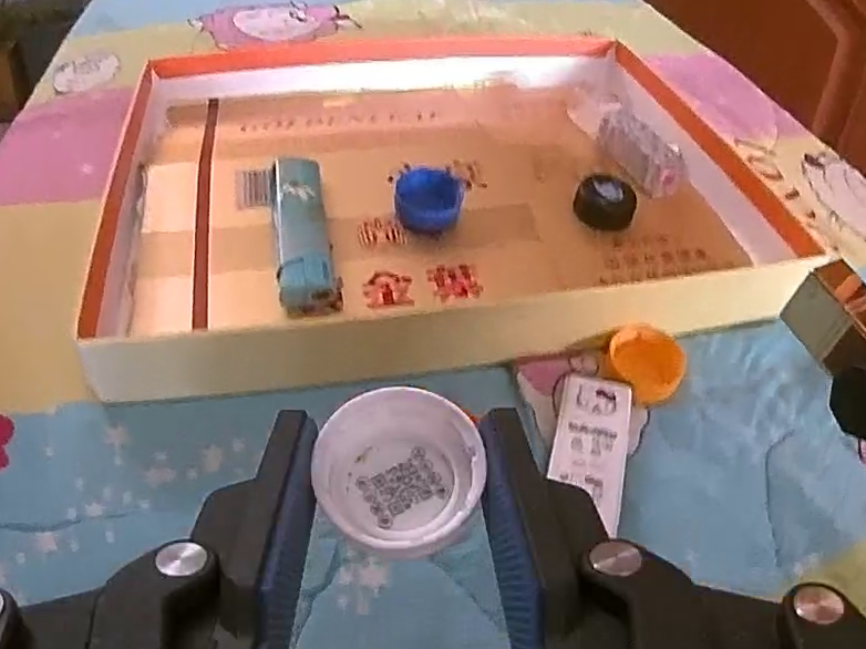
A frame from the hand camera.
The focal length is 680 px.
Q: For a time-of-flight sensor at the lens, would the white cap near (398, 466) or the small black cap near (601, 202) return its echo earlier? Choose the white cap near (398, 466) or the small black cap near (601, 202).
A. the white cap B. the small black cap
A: A. the white cap
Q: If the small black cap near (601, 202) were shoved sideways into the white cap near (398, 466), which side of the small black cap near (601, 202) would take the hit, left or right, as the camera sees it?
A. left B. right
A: A. left
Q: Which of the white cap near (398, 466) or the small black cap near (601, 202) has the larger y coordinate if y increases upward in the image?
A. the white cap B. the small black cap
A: B. the small black cap
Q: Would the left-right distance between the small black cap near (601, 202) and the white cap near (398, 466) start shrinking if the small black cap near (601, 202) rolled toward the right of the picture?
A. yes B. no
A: B. no
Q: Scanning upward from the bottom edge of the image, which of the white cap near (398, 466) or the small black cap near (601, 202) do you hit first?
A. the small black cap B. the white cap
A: B. the white cap
